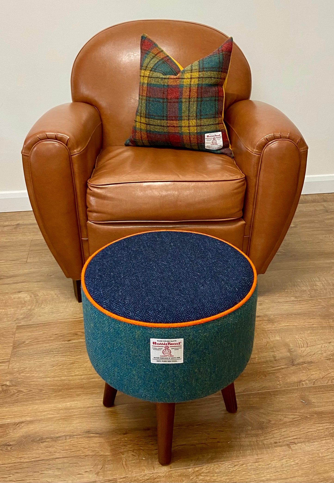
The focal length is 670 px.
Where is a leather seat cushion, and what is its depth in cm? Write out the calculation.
Pixel: (163, 186)
Edges: (88, 185), (244, 186)
Size in the image = sqrt((244 - 88)^2 + (186 - 185)^2) = 156 px
Physical size ≈ 48.1 cm
Distance = focal length * physical size / size in the image = 670 * 48.1 / 156 = 206.6 cm
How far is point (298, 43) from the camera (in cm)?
278.2
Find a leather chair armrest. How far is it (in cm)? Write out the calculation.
Pixel: (62, 177)
Edges: (65, 104), (66, 276)
Size in the image = sqrt((66 - 65)^2 + (276 - 104)^2) = 172 px
Physical size ≈ 52.8 cm
Distance = focal length * physical size / size in the image = 670 * 52.8 / 172 = 205.7 cm
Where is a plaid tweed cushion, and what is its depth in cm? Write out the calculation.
Pixel: (182, 100)
Edges: (154, 42), (184, 147)
Size in the image = sqrt((184 - 154)^2 + (147 - 42)^2) = 109 px
Physical size ≈ 36.6 cm
Distance = focal length * physical size / size in the image = 670 * 36.6 / 109 = 225.0 cm
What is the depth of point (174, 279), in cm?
163.7
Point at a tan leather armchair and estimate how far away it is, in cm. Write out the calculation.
Pixel: (159, 178)
Edges: (24, 144), (303, 171)
Size in the image = sqrt((303 - 24)^2 + (171 - 144)^2) = 280 px
Physical size ≈ 88.0 cm
Distance = focal length * physical size / size in the image = 670 * 88.0 / 280 = 210.6 cm
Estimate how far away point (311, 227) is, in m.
2.74
